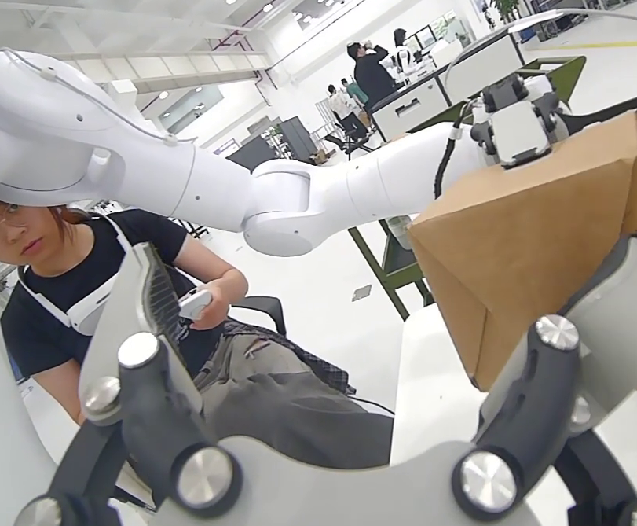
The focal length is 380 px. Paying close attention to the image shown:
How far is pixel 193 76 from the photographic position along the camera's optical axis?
18.758ft

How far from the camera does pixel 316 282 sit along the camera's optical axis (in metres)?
2.678

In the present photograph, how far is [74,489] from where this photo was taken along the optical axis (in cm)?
7.5

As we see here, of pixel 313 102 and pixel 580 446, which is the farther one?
pixel 313 102

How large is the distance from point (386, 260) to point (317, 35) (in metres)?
5.761

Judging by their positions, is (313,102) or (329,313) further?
(313,102)

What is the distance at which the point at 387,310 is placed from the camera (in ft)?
6.026

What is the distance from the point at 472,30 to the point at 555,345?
6.565 m

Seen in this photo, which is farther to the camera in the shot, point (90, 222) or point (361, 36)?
point (361, 36)

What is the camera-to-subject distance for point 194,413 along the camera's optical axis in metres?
0.078

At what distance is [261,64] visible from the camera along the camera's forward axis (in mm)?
5846

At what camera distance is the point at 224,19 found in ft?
19.545

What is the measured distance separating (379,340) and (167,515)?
5.491ft

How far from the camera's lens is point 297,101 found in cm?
581.8

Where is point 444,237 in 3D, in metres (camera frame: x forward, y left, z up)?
(0.137, -0.046, 0.009)

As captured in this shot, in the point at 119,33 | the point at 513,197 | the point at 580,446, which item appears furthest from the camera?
the point at 119,33

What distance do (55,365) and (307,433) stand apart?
50.9 cm

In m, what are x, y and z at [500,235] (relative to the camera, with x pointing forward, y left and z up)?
(0.127, -0.064, 0.009)

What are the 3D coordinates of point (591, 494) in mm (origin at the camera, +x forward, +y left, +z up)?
(71, -54, -47)

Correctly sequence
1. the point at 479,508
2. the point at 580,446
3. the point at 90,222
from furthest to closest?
the point at 90,222 > the point at 580,446 > the point at 479,508

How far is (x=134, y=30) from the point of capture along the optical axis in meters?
5.279

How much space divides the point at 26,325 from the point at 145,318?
84.4 centimetres

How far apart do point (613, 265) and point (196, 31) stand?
7073mm
